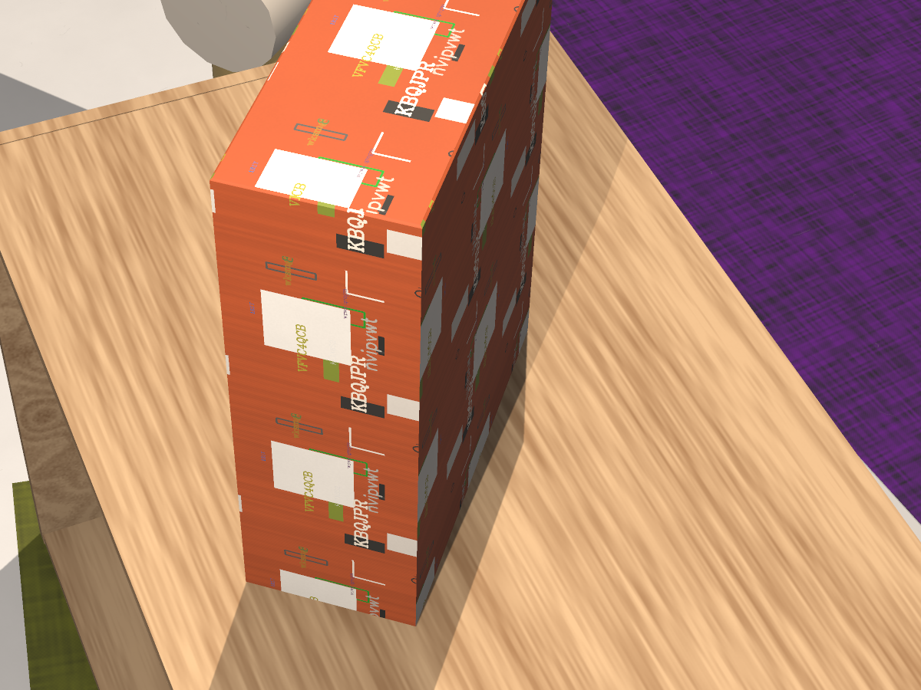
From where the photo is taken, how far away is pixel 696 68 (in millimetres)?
2432

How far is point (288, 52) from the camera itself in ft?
2.08

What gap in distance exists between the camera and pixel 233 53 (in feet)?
4.00

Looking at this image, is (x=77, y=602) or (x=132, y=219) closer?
(x=132, y=219)

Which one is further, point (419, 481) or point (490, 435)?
point (490, 435)

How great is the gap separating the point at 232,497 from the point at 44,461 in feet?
1.06

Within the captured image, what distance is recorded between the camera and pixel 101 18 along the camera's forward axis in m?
1.43

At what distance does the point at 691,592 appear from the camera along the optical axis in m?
0.75

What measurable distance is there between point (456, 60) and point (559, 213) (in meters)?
0.26

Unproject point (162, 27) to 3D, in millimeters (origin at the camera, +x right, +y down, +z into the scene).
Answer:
(-213, -227, 1428)

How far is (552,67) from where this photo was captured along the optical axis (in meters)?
0.95

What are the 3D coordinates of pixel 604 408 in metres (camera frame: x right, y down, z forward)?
(0.058, 0.026, 0.809)

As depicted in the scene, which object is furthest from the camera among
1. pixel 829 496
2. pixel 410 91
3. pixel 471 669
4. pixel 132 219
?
pixel 132 219

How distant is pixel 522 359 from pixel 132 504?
0.17 meters

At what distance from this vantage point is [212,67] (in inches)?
50.10

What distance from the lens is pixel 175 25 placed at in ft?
4.03

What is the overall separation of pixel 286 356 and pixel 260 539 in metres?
0.10

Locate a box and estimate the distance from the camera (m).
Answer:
[377,284], 0.607 m
